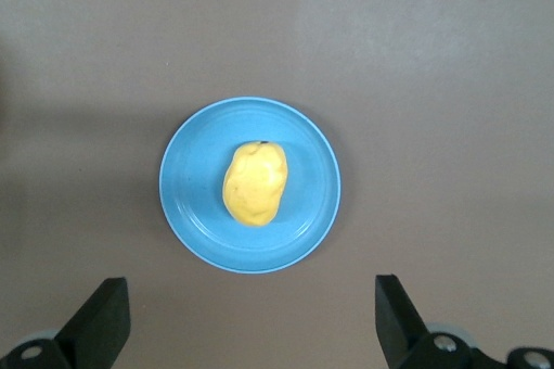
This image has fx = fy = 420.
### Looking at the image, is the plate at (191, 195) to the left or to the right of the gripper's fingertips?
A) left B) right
A) left

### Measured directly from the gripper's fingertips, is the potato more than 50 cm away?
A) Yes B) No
B) No

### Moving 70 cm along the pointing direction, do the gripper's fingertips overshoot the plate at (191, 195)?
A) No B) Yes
B) Yes

